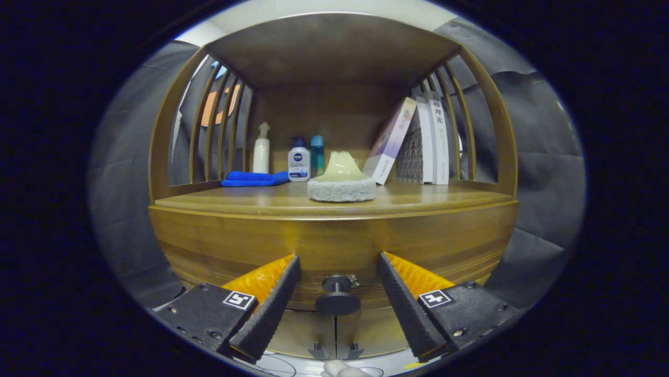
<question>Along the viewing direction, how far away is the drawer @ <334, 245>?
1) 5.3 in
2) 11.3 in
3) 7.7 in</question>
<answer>1</answer>
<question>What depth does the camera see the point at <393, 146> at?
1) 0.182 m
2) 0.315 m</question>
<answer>2</answer>
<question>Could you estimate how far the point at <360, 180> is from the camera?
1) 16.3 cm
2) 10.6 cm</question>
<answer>1</answer>
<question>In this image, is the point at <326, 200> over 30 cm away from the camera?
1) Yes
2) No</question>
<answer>2</answer>
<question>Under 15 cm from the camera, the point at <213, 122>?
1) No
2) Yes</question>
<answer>1</answer>
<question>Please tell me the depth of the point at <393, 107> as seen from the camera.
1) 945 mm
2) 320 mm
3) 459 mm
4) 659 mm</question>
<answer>3</answer>
